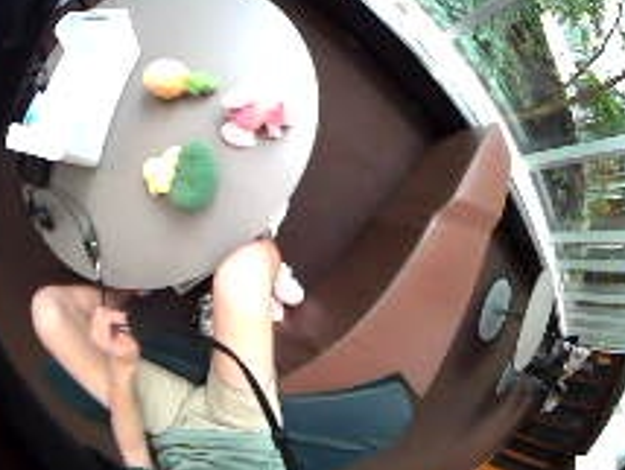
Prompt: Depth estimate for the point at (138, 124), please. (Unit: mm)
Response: 385 millimetres

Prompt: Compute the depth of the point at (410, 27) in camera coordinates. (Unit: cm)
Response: 62.4 centimetres

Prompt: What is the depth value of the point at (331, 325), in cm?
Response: 65.8 centimetres

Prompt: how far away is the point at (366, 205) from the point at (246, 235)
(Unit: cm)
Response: 61.5 centimetres

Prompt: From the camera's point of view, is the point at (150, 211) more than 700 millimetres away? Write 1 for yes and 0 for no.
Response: 0

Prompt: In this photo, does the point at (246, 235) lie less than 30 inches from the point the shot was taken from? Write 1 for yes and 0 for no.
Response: 1

